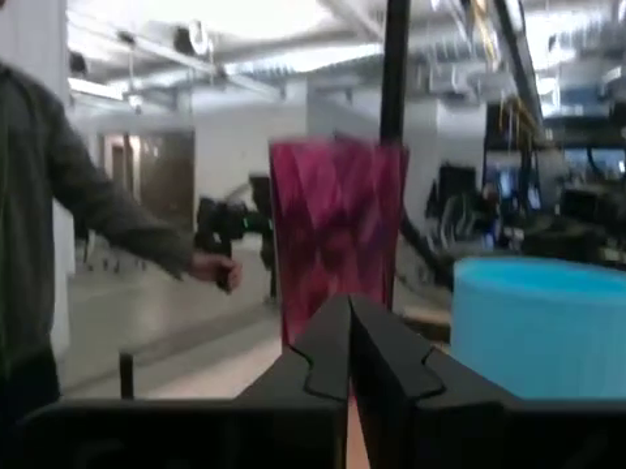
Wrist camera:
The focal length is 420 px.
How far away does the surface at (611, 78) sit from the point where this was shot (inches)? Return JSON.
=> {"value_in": 176}
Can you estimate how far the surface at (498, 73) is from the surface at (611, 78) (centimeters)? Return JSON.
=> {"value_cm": 113}
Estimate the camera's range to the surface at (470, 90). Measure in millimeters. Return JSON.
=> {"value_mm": 4779}
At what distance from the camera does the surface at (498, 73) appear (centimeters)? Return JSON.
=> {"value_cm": 471}
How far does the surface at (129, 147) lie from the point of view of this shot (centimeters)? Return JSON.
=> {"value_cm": 502}
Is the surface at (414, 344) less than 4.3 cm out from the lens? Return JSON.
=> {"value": false}
